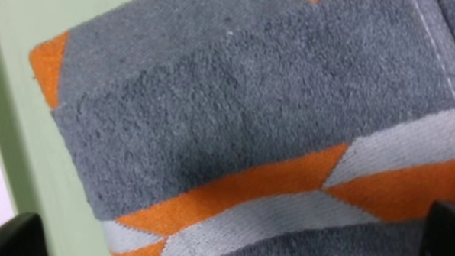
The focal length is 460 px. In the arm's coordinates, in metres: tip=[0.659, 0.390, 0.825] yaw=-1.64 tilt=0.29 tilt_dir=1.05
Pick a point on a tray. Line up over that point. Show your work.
Tray: at (9, 95)
Where the gripper would land: (259, 172)
Offset right in the picture ≈ -0.131 m
Offset up in the picture ≈ 0.017 m
Picture right, in the arm's axes = (cos(yaw), sin(yaw)) = (cos(-1.64), sin(-1.64)) = (-0.069, -0.998)
Picture up, in the arm's axes = (-sin(yaw), cos(yaw)) = (0.998, -0.069)
Move = offset right × picture right + offset up × picture up = -0.131 × (-0.069, -0.998) + 0.017 × (0.998, -0.069) = (0.026, 0.130) m
Goal = tip + move = (0.659, 0.390) + (0.026, 0.130) = (0.685, 0.520) m
Length of the move = √(0.026² + 0.130²) = 0.133 m
Lined up before the move (within 0.02 m)? 0.133 ≥ 0.02, so no
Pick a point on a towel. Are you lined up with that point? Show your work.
Towel: at (256, 118)
Where the gripper would land: (259, 172)
Offset right in the picture ≈ -0.002 m
Offset up in the picture ≈ 0.022 m
Picture right, in the arm's axes = (cos(yaw), sin(yaw)) = (cos(-1.64), sin(-1.64)) = (-0.069, -0.998)
Picture up, in the arm's axes = (-sin(yaw), cos(yaw)) = (0.998, -0.069)
Move = offset right × picture right + offset up × picture up = -0.002 × (-0.069, -0.998) + 0.022 × (0.998, -0.069) = (0.022, 0.000) m
Goal = tip + move = (0.659, 0.390) + (0.022, 0.000) = (0.681, 0.390) m
Length of the move = √(0.022² + 0.000²) = 0.022 m
Lined up (within 0.02 m)? 0.022 ≥ 0.02, so no
